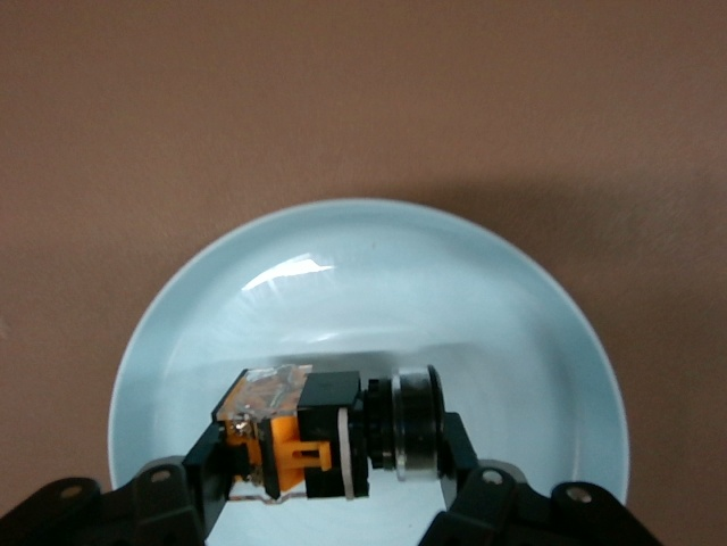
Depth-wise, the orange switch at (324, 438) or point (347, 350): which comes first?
The orange switch at (324, 438).
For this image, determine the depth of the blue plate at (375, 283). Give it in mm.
164 millimeters.
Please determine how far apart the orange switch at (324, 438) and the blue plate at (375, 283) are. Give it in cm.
6.1 centimeters.
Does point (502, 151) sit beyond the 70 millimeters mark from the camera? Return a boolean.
True
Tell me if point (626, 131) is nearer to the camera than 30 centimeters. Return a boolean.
True
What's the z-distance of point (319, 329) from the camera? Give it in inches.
6.6 inches.
